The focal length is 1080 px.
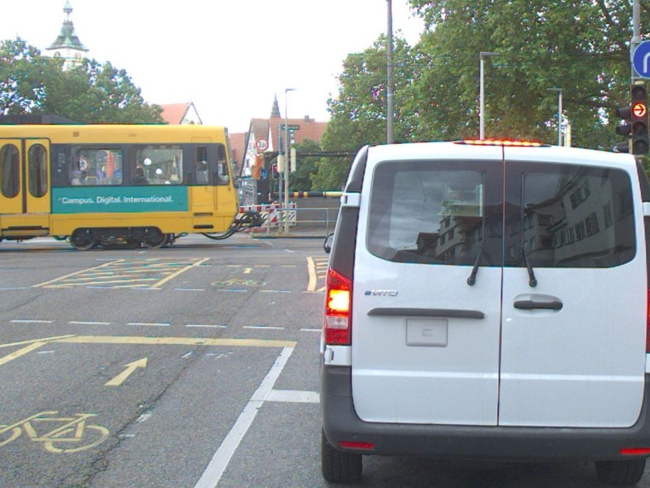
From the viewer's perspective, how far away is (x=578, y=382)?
5398mm

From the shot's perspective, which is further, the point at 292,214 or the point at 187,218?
the point at 292,214

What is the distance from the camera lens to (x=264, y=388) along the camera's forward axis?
9.33 meters

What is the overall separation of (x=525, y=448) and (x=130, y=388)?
4.78 metres

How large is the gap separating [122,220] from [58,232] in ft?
6.09

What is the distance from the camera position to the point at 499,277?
538 cm

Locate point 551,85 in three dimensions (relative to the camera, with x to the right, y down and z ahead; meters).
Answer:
(8.74, -5.86, 41.17)

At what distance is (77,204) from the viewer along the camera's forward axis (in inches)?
1249

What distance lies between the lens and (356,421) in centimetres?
546

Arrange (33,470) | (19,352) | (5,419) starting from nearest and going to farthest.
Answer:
(33,470) < (5,419) < (19,352)

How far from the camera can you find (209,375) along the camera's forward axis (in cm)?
1001

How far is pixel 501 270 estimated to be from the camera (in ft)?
17.6

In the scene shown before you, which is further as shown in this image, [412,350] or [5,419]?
[5,419]

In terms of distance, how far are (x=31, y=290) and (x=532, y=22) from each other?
3185 centimetres

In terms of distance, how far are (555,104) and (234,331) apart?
3768 cm

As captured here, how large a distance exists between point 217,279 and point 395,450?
15.2m

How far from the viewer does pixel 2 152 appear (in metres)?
31.5

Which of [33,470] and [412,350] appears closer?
[412,350]

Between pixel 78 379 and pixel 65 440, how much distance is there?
238 centimetres

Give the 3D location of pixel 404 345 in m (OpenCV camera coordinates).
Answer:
(0.40, 0.48, 5.40)

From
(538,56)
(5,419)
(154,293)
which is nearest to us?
(5,419)

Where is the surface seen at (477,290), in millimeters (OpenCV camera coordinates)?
(760, 224, 5379)

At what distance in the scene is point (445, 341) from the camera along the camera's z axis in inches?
212
